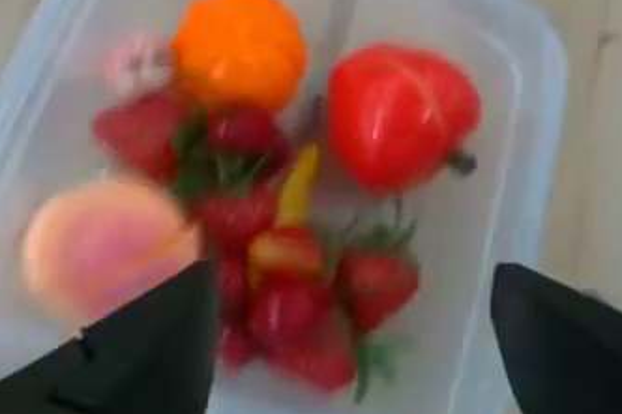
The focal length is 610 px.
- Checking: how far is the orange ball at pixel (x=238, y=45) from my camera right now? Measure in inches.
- roughly 8.5 inches
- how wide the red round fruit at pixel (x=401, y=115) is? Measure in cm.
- roughly 5.6 centimeters
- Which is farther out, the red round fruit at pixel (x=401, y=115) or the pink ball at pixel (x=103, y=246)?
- the red round fruit
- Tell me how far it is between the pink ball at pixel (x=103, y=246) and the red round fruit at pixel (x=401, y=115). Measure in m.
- roughly 0.109 meters
